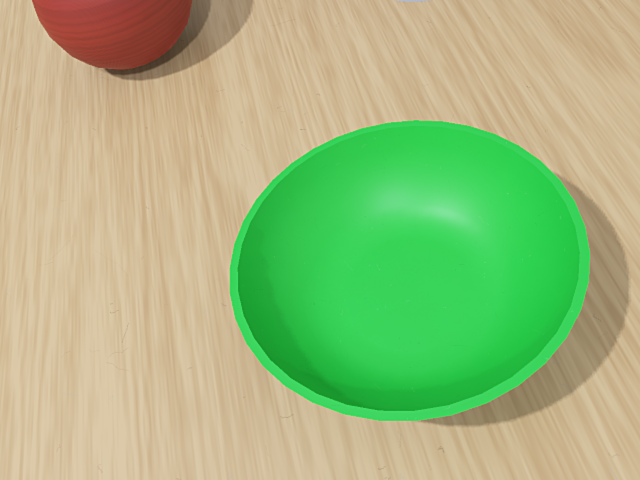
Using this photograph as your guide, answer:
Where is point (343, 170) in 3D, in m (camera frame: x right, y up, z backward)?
(0.009, 0.027, -0.259)

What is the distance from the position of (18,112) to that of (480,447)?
0.30 metres

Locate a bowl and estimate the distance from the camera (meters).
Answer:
[409, 270], 0.248 meters

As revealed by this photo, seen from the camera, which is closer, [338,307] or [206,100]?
[338,307]

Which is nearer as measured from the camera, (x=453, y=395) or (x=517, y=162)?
(x=453, y=395)

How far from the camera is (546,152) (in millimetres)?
272

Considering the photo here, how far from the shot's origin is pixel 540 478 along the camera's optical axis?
0.658ft

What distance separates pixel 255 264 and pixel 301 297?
0.072 feet

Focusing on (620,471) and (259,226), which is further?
(259,226)

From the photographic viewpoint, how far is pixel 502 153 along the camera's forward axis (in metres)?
0.24

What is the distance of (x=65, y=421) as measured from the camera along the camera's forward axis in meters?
0.25

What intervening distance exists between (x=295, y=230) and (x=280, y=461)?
3.34 inches

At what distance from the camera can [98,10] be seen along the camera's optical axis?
31.1 centimetres

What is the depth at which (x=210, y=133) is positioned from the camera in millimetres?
321

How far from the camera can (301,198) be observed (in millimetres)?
255

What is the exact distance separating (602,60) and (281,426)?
21.4 cm

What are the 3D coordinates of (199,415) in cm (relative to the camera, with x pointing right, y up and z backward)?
(-4.3, -6.3, -23.6)

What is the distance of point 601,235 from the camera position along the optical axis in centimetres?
24.4
